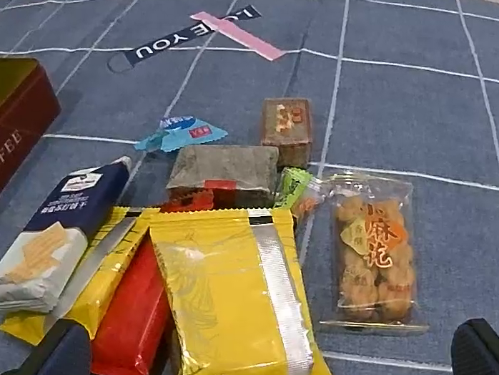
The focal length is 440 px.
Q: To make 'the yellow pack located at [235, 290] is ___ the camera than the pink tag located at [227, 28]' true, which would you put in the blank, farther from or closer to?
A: closer to
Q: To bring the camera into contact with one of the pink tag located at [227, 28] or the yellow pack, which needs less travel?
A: the yellow pack
